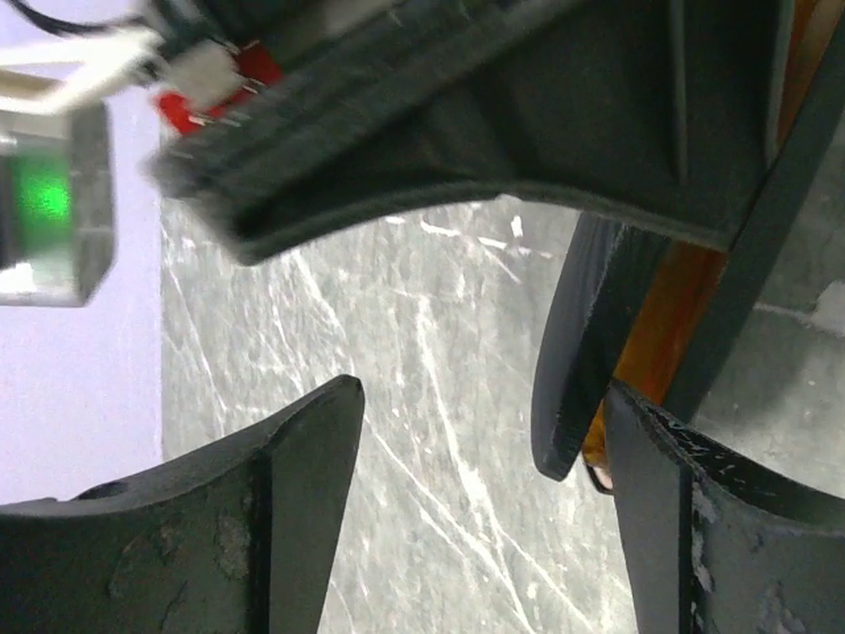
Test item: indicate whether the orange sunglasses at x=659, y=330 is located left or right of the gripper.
Right
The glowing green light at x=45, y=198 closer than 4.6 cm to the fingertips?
No
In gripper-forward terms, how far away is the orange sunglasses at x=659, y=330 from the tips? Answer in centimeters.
1.2 cm
